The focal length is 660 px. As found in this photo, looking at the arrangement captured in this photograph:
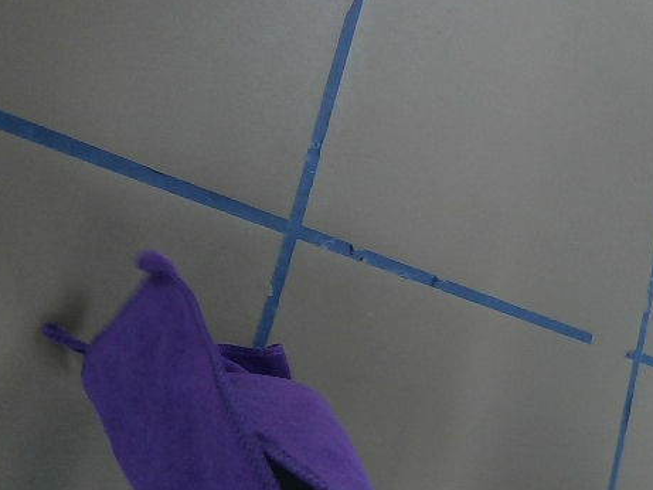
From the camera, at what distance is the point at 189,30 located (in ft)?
1.365

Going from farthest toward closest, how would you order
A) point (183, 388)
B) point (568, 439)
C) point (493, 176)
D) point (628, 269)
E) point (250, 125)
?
point (628, 269)
point (568, 439)
point (493, 176)
point (250, 125)
point (183, 388)

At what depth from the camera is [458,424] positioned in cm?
52.4

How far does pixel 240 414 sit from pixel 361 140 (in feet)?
0.925

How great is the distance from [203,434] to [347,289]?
23.3cm

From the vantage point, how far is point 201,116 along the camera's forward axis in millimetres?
421

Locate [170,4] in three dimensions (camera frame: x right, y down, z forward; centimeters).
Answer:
(-9.5, -14.7, 41.1)

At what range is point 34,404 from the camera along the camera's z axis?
378mm

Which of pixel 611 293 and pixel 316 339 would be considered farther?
pixel 611 293

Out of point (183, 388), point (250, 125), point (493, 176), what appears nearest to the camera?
point (183, 388)

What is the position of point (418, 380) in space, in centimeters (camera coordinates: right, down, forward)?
(7.1, 10.5, 50.5)

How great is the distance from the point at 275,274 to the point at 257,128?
98mm

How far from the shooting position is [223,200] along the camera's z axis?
1.405 feet

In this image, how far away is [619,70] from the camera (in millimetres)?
614

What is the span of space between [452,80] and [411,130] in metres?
0.060

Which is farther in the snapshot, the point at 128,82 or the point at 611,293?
the point at 611,293

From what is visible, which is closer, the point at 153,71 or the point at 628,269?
the point at 153,71

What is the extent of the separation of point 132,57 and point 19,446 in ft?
0.756

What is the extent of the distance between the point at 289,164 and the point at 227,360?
0.136m

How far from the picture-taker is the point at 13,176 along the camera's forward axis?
37.2 centimetres

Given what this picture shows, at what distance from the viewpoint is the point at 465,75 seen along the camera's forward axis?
52.2 cm

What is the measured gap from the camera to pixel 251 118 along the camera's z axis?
43.7 cm

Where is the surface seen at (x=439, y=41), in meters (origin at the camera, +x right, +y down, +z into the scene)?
(0.089, -0.159, 0.510)
